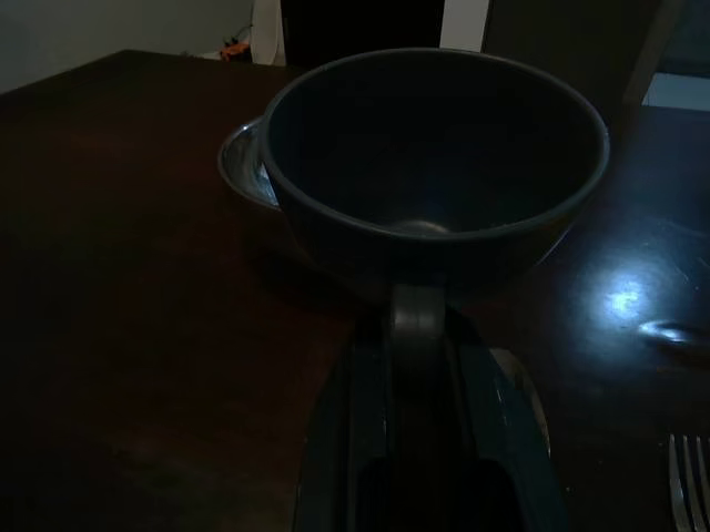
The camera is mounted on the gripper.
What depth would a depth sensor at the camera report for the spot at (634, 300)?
10.9 inches
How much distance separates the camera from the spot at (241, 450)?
7.9 inches
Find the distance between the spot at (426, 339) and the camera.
3.5 inches
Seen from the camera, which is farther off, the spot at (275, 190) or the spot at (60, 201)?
the spot at (60, 201)
